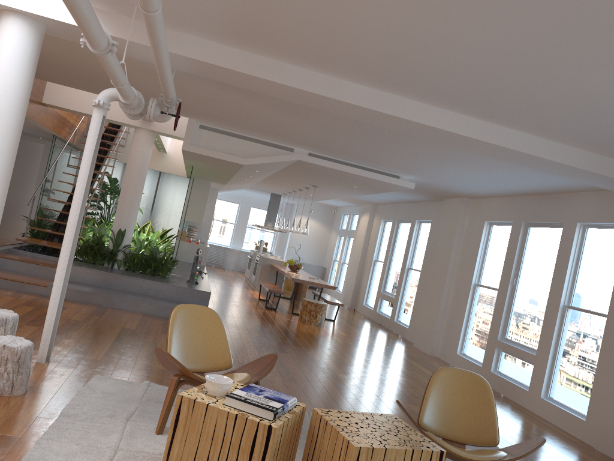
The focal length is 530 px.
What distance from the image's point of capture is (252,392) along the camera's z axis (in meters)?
2.83

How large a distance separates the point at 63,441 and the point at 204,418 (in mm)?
974

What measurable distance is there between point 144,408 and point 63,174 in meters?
7.99

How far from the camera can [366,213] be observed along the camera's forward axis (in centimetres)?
1384

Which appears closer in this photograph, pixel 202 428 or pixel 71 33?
pixel 202 428

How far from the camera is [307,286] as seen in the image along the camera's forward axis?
12641mm

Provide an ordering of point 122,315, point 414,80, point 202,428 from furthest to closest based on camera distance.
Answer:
1. point 122,315
2. point 414,80
3. point 202,428

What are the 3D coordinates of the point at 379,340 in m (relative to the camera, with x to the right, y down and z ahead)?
(1.28, 1.93, 9.36)

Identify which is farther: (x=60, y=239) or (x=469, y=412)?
(x=60, y=239)

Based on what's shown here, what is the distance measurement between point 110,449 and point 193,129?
514 centimetres

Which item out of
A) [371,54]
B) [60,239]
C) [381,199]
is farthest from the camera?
[381,199]

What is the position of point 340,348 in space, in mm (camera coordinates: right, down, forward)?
(484, 1715, 7739)

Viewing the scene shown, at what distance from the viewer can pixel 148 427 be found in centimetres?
345

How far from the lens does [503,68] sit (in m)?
3.49

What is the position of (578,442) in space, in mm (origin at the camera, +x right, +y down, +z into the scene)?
(2808, 2183, 5492)

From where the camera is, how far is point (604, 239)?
19.8ft

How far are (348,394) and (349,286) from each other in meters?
8.57

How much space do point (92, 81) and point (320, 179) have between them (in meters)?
4.23

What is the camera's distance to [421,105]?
4.61 m

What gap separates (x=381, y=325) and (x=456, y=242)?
3289 mm

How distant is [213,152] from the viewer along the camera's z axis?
289 inches

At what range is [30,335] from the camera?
497 centimetres

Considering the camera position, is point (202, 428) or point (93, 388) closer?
point (202, 428)
